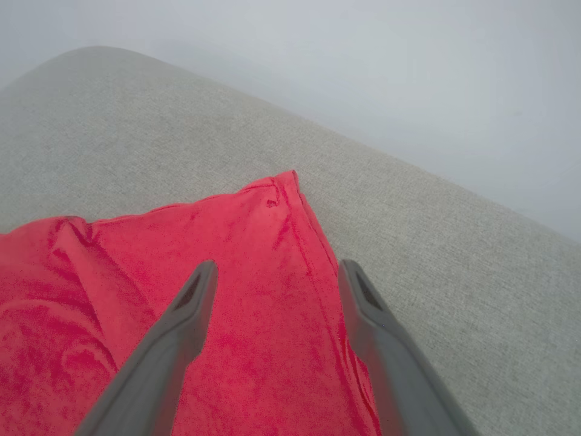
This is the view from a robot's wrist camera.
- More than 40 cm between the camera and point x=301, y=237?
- Nope.
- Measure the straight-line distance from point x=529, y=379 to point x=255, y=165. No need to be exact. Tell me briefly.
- The distance from point x=529, y=379 to point x=255, y=165 is 26 cm.
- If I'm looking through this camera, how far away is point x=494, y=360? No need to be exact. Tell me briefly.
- Point x=494, y=360 appears at a camera distance of 21 cm.
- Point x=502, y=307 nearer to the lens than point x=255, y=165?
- Yep.
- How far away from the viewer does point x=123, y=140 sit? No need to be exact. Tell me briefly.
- The depth of point x=123, y=140 is 31 cm.
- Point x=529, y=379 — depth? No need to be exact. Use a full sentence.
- As far as I can tell, point x=529, y=379 is 20 cm from the camera.
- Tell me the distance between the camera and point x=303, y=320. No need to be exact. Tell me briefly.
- The z-distance from the camera to point x=303, y=320 is 22 cm.
